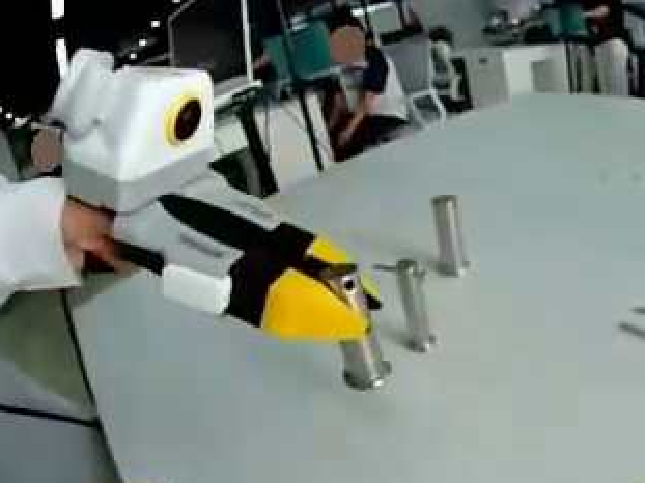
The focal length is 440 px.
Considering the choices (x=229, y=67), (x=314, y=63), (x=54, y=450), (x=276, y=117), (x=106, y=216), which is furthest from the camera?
(x=276, y=117)

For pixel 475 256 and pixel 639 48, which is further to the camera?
pixel 639 48

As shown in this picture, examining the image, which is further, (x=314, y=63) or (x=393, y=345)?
(x=314, y=63)

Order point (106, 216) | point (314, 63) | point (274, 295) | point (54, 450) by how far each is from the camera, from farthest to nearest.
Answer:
point (314, 63) > point (54, 450) > point (106, 216) > point (274, 295)

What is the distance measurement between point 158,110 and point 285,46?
75.20 inches

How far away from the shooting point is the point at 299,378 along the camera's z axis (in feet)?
0.94

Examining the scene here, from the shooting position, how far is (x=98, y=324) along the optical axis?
473 millimetres

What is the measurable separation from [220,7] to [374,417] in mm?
806

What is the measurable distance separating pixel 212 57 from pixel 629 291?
83.2 centimetres

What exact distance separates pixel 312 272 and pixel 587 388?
0.17 metres

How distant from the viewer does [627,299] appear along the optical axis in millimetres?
256

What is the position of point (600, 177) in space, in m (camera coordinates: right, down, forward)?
(0.329, -0.089, 0.455)

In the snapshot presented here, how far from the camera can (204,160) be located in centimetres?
24.3

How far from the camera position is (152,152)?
0.647 ft

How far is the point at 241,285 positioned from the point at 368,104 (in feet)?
7.88

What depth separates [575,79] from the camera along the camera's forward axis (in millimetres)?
3375

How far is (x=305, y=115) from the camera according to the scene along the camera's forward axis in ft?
6.65

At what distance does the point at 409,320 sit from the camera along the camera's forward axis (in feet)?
0.89

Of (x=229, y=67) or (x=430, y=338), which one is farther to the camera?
(x=229, y=67)

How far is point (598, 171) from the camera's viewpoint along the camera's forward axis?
474mm

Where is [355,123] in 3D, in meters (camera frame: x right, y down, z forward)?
(0.177, -0.677, 2.456)

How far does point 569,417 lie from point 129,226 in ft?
0.79

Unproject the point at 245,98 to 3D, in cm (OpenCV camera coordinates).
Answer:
(-13.9, -25.6, 75.2)
